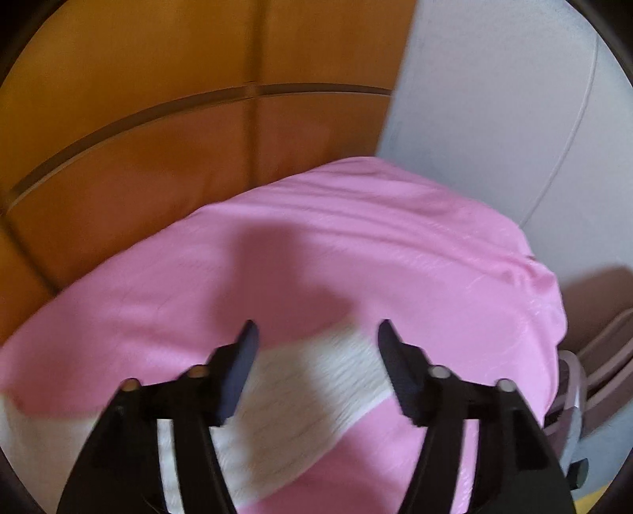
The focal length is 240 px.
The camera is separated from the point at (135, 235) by 275 mm.
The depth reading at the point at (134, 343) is 194 mm.
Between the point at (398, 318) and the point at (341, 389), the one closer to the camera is the point at (341, 389).
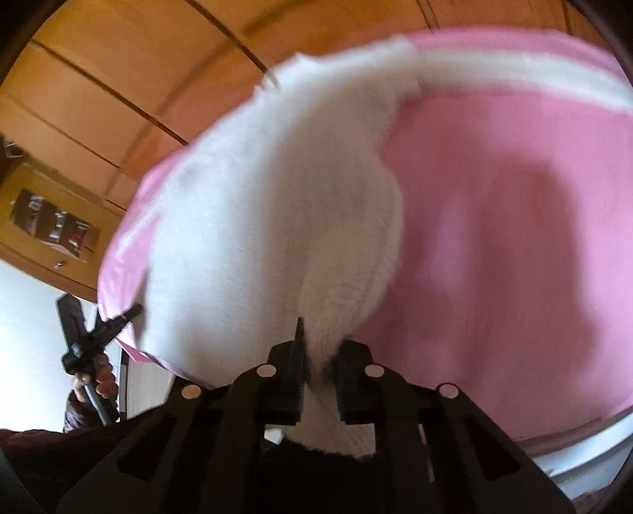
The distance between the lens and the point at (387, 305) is 176 mm.
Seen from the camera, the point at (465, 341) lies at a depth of 140 mm.
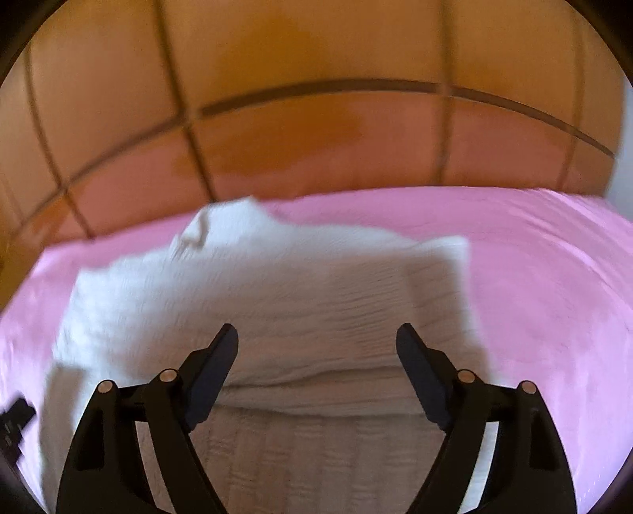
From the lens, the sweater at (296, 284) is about 185 mm away.
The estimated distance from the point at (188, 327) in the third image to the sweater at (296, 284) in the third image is 89 mm.
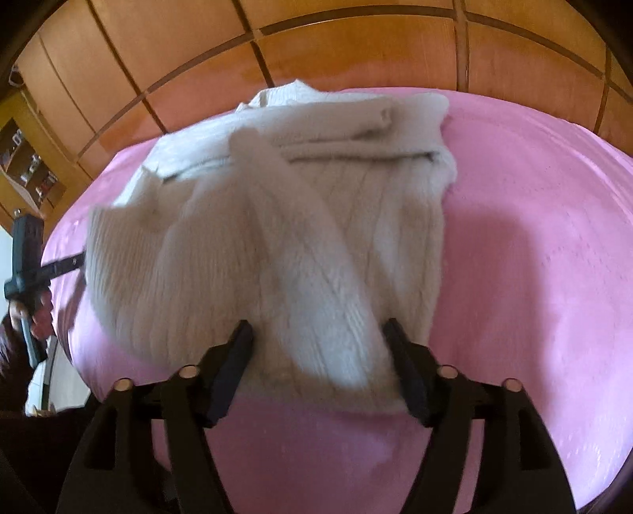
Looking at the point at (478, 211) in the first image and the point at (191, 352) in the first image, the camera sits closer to the point at (191, 352) in the first image.
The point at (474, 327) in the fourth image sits 119 mm from the camera.
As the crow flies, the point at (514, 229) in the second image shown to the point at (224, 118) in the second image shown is 672 mm.
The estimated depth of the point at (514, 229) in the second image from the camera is 141 mm.
